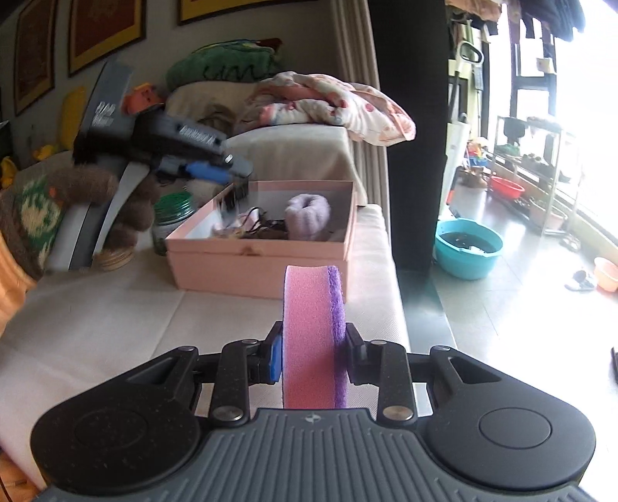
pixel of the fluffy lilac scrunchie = (308, 216)
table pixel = (116, 309)
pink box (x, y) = (263, 267)
